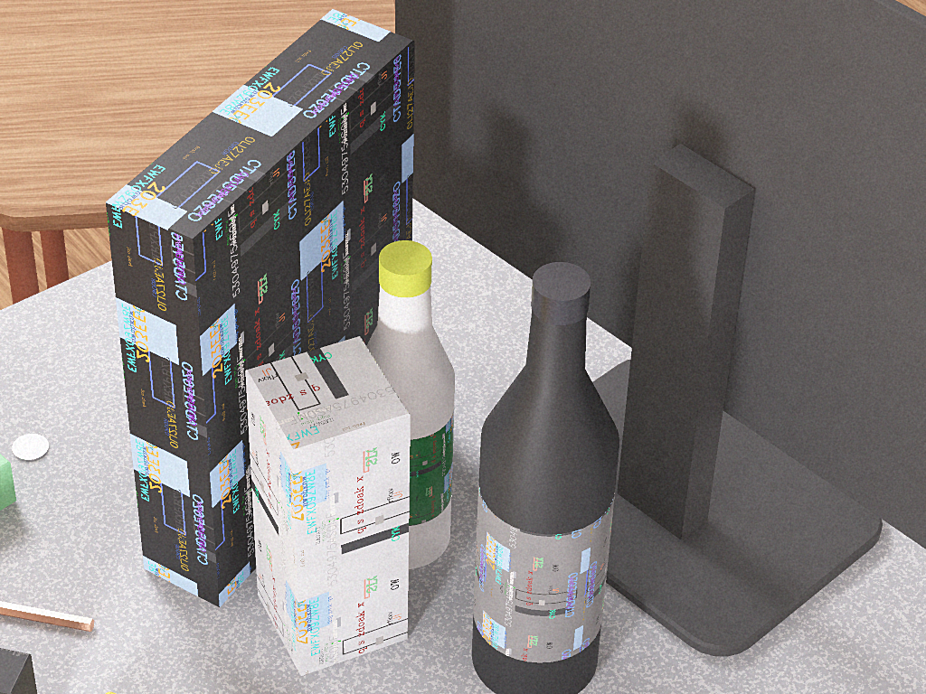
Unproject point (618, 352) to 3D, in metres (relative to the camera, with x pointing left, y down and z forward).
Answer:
(-0.107, 0.004, 1.589)

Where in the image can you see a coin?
[30, 447]

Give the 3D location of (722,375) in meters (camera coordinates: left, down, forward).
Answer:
(-0.153, 0.017, 1.371)

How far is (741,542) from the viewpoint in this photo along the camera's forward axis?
1.450 metres

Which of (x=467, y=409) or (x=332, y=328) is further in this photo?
(x=467, y=409)

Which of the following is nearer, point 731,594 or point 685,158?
point 685,158

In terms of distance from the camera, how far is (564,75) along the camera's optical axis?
4.452ft

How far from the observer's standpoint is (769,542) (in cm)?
145.1

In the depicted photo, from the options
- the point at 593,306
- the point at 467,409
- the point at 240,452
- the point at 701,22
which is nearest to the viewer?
the point at 701,22

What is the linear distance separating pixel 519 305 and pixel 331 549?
14.15 inches

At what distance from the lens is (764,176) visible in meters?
1.270

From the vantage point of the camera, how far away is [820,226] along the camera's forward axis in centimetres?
125.6

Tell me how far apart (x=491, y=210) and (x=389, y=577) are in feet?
0.862

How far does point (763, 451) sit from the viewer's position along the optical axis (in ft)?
4.951

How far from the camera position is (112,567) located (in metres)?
1.436

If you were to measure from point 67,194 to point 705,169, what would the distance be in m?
1.111

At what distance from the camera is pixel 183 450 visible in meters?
1.333

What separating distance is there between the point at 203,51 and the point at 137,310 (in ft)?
3.972
